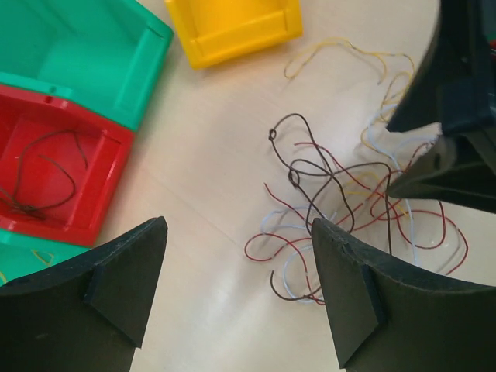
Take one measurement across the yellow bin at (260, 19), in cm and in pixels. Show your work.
Real size ≈ 12.1 cm
Edges: (177, 34), (301, 34)
Size in the image = 301 - 177 = 124 px
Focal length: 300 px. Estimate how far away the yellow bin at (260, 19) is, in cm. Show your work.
Depth = focal length · real size / size in the image = 300 · 12.1 / 124 = 29.3 cm
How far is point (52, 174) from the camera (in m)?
0.335
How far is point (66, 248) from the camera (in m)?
0.271
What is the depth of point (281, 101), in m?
0.317
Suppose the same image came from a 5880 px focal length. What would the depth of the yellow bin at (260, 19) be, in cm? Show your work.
Depth = focal length · real size / size in the image = 5880 · 12.1 / 124 = 573.8 cm
